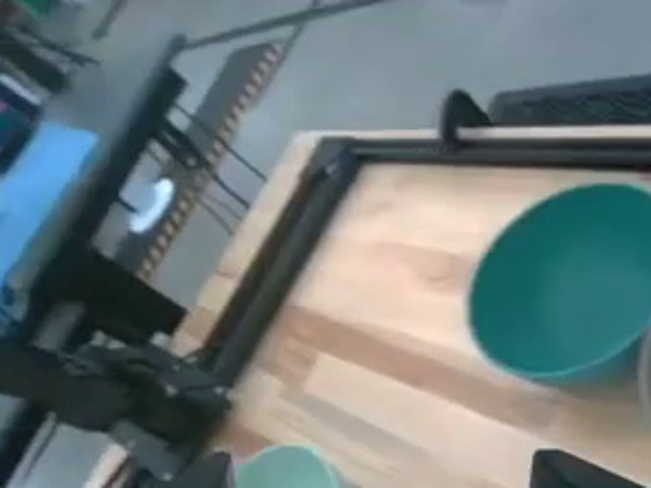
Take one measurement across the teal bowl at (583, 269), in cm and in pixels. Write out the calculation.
True span ≈ 14.6 cm
Edges: (523, 378), (629, 185)
Span in the image = √((629 - 523)² + (378 - 185)²) = 220 px
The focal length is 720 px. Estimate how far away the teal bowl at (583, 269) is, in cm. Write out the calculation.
Depth = focal length · true span / span in the image = 720 · 14.6 / 220 = 47.8 cm
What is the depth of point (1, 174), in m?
1.394
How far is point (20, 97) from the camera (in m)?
0.847
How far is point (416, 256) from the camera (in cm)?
69.3
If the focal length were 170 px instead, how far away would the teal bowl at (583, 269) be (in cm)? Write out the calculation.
Depth = focal length · true span / span in the image = 170 · 14.6 / 220 = 11.3 cm
